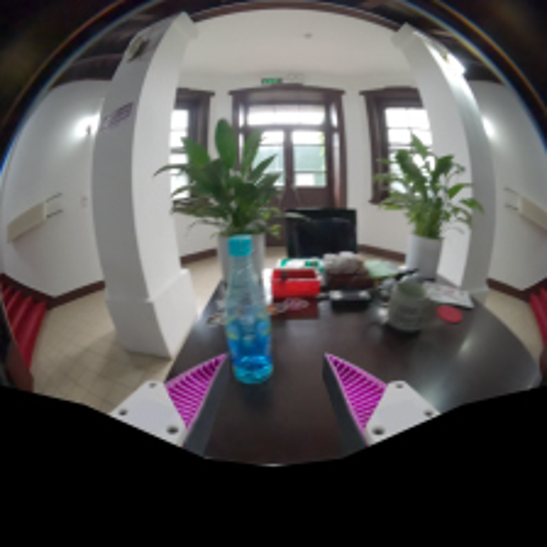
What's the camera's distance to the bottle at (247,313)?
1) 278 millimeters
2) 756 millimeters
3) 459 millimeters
1
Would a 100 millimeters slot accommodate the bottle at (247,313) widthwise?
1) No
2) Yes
2
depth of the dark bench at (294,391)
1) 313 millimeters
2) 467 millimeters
1
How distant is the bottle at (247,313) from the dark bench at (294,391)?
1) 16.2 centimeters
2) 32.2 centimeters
1
